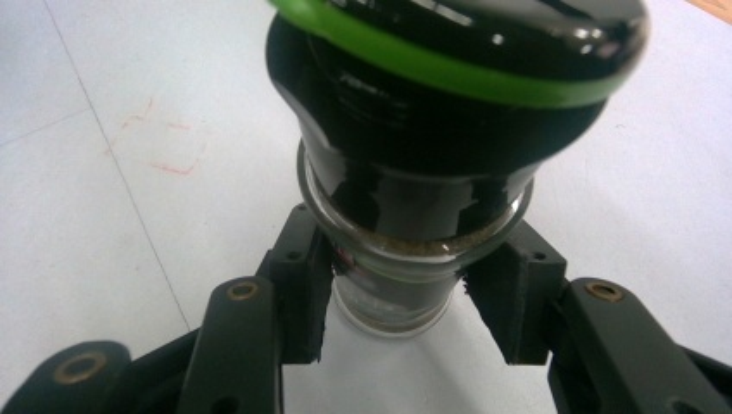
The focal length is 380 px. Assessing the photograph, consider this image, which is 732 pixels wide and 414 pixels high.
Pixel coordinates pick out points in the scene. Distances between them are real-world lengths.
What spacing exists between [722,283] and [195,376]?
0.567ft

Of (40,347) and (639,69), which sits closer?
(40,347)

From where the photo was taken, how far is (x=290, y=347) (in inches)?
2.89

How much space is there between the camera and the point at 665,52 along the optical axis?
0.190m

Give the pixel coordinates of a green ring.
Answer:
[458, 80]

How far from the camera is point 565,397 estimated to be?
6.5 cm

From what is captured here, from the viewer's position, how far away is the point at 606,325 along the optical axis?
59 millimetres

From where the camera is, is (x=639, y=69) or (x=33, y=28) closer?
(x=639, y=69)

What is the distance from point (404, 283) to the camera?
73mm

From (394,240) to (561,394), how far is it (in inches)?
1.63

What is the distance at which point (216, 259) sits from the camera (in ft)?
0.463

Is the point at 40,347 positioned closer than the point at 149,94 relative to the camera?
Yes

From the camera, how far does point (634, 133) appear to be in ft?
0.546

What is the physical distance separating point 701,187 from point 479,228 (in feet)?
0.488

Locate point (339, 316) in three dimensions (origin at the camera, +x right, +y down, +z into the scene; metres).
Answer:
(-0.009, 0.038, 0.128)

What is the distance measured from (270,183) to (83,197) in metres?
0.077

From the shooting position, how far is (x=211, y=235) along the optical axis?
0.146 m

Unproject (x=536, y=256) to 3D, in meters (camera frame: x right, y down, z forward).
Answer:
(0.034, 0.010, 0.075)
